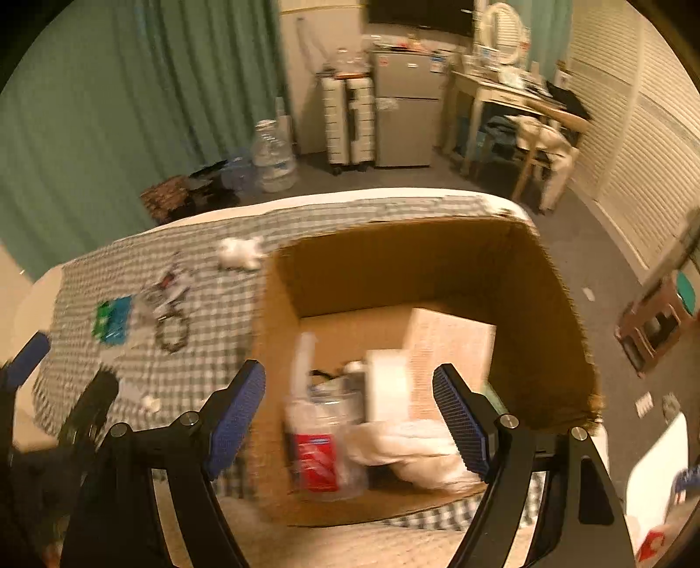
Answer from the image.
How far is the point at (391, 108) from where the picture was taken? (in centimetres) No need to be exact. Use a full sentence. The range from the camera to the point at (391, 108) is 124 centimetres.
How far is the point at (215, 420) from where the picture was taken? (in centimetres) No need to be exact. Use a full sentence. Along the camera's viewing axis, the point at (215, 420) is 7 centimetres out.
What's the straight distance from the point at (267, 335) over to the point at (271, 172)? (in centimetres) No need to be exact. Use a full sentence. In the real scene, the point at (267, 335) and the point at (271, 172) are separated by 146 centimetres, point to point.
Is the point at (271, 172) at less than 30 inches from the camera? No.
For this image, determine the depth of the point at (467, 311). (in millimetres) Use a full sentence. The camera is separated from the point at (467, 311) by 338 millimetres.
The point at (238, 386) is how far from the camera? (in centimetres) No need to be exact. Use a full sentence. The point at (238, 386) sits 9 centimetres from the camera.
